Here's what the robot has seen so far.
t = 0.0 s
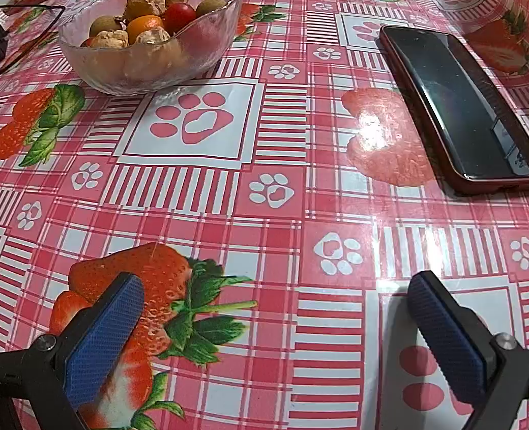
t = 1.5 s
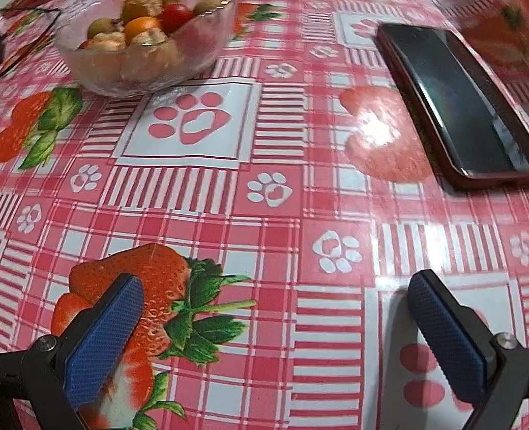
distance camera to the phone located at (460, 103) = 153mm
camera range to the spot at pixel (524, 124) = 143mm
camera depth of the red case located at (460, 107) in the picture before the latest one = 154mm
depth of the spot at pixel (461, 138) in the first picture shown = 140mm
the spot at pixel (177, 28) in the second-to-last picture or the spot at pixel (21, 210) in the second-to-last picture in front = The spot at pixel (21, 210) in the second-to-last picture
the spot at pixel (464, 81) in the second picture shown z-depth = 165mm
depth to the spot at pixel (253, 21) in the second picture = 223mm
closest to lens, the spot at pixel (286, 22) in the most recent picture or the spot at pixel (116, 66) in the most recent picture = The spot at pixel (116, 66) in the most recent picture
